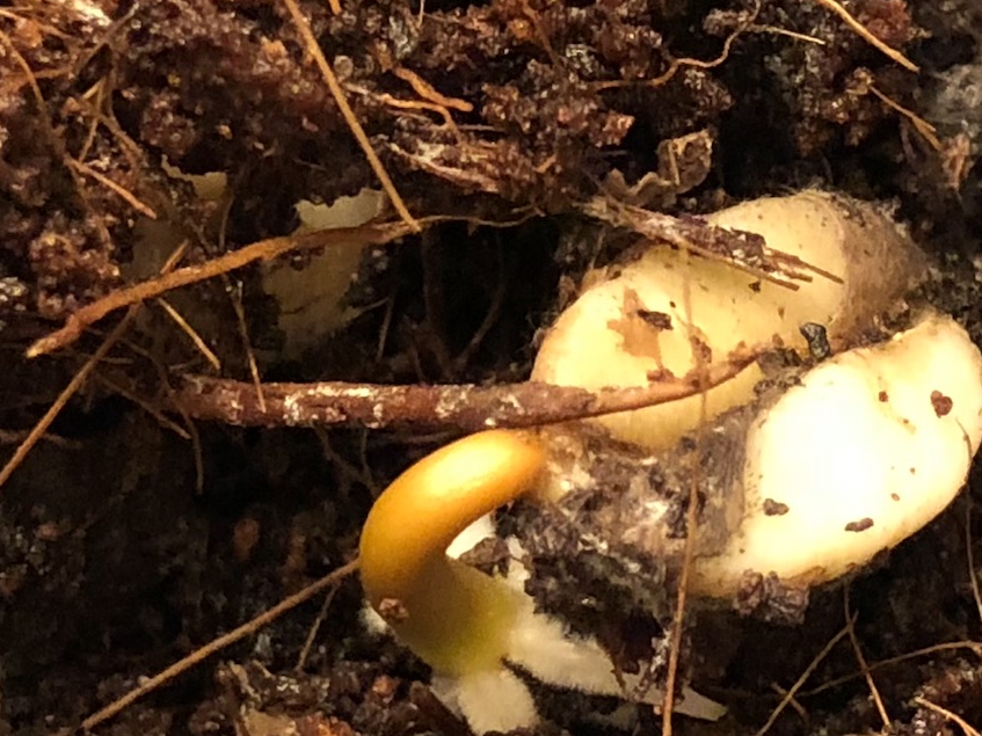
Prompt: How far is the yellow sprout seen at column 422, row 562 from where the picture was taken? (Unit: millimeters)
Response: It's about 88 millimeters away.

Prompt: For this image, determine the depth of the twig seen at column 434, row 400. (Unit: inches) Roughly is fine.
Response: Approximately 3 inches.

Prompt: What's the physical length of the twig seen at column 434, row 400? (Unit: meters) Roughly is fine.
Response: Around 0.02 meters, longest side.

